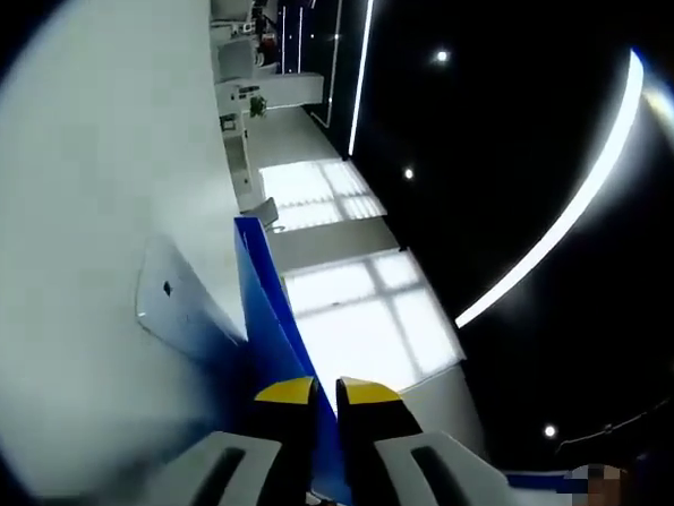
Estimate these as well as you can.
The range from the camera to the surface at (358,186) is 161.3 in.
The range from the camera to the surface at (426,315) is 106.2 in.
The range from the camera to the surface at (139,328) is 3.5 in.
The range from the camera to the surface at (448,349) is 96.6 in.
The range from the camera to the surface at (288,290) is 106.8 in.
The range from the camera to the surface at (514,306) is 77.0 in.
